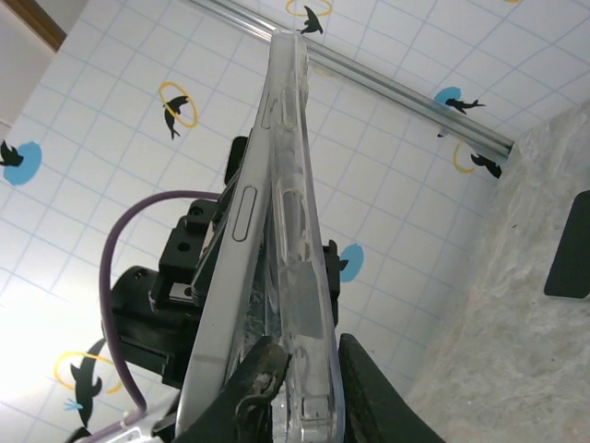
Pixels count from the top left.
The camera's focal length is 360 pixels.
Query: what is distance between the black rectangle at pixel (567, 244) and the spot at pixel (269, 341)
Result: approximately 49.9 cm
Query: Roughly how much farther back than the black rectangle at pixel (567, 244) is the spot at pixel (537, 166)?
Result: approximately 16.0 cm
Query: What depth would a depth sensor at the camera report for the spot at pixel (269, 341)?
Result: approximately 8.6 cm
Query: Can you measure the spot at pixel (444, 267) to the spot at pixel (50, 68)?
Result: approximately 92.9 cm
